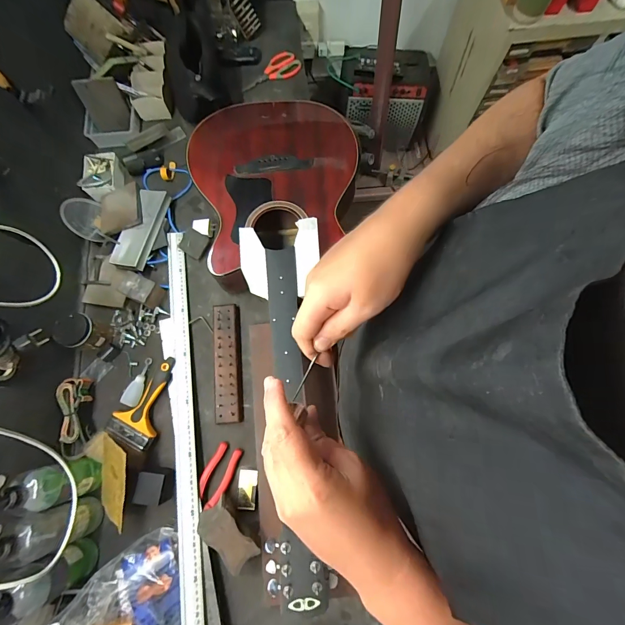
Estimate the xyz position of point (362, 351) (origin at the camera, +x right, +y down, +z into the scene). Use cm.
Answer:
(5.4, 4.2, 35.0)

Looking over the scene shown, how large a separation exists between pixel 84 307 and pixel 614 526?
35.28 inches

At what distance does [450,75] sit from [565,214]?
119.7 cm

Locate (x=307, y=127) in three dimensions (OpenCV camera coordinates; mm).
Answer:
(-12, -416, 731)

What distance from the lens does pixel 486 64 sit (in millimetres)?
886

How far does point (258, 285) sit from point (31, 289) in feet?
1.413

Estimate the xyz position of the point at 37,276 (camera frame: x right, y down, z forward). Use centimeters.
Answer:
(-53.1, -6.9, 62.6)

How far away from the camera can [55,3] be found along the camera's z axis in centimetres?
78.3

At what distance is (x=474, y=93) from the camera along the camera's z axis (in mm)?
980

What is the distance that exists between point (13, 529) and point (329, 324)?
57.8cm

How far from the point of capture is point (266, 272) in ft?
2.063

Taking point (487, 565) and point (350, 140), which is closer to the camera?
point (487, 565)

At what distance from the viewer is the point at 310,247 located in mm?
672

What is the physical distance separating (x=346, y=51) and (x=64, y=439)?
4.417 feet

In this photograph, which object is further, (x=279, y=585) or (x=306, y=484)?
(x=279, y=585)

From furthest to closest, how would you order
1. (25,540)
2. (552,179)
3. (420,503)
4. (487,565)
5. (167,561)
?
(167,561) → (25,540) → (420,503) → (552,179) → (487,565)

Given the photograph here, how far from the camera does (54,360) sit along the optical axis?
2.069 ft

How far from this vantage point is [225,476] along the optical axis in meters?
0.627

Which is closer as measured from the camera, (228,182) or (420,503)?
(420,503)

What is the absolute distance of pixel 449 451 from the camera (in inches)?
8.94

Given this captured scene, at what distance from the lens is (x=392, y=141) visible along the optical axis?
4.143ft

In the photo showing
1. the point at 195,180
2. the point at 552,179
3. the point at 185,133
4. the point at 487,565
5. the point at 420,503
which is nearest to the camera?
the point at 487,565

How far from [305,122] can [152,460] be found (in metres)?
0.790
